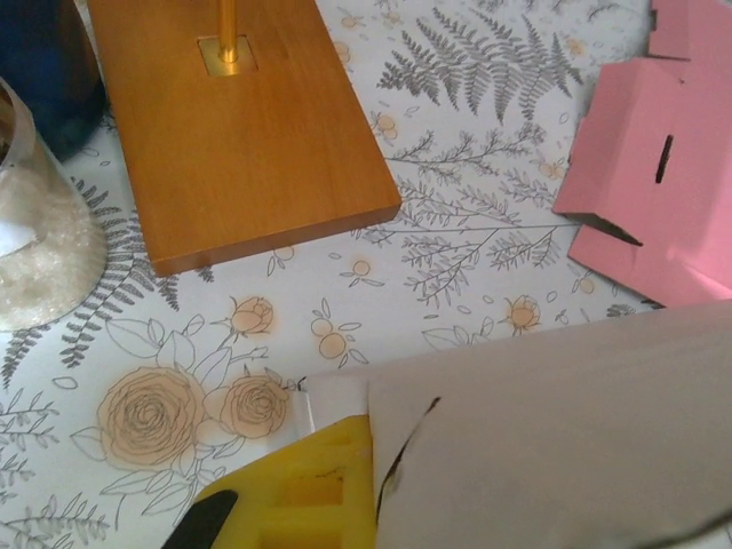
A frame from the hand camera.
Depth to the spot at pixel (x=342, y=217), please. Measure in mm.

Measured from the camera, the spot at pixel (x=342, y=217) is 215 millimeters away.

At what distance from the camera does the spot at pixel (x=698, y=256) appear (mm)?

The distance between the lens and the spot at pixel (x=698, y=256) is 258 millimeters.

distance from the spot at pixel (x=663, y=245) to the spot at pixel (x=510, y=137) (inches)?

Going straight from the spot at pixel (x=663, y=245) to the spot at pixel (x=510, y=137) covers 4.3 inches.

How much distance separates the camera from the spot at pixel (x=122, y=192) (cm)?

In camera coordinates, the spot at pixel (x=122, y=192) has a depth of 21.1 centimeters.

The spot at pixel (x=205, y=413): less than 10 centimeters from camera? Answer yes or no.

no

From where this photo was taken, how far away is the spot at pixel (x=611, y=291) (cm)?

Measured from the camera, the spot at pixel (x=611, y=291) is 25.8 centimeters away.

